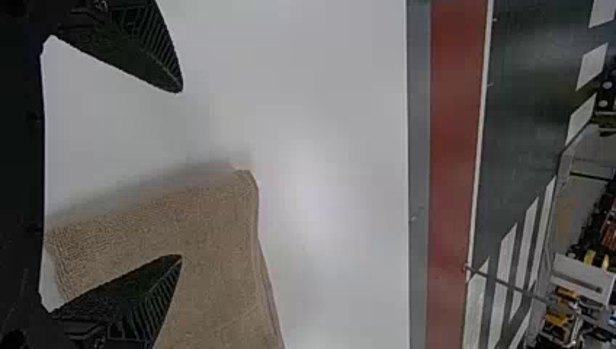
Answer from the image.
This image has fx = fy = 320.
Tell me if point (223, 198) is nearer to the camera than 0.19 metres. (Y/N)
N
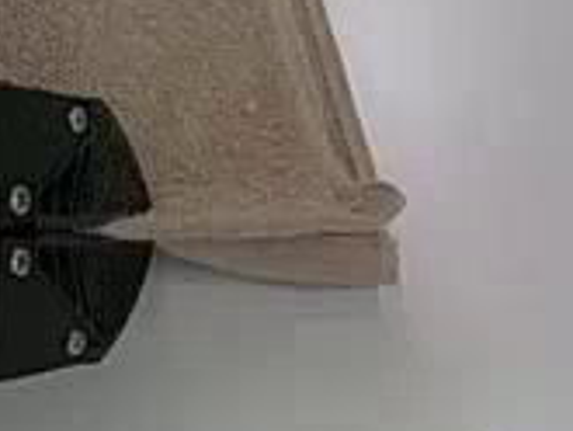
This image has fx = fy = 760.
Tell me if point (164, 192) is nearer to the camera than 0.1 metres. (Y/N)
N
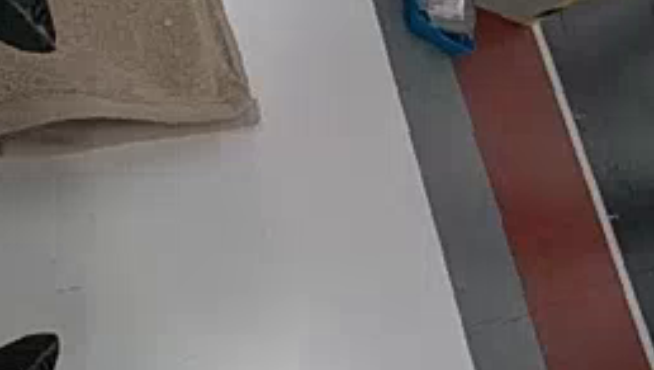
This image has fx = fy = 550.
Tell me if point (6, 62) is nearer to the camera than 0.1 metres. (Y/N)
N
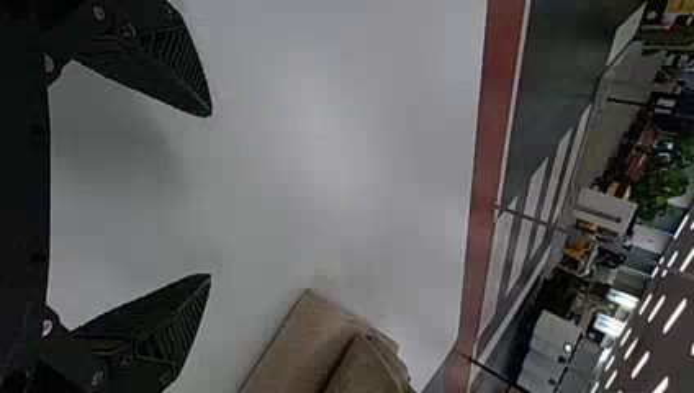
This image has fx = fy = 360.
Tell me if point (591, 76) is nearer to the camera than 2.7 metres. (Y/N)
N
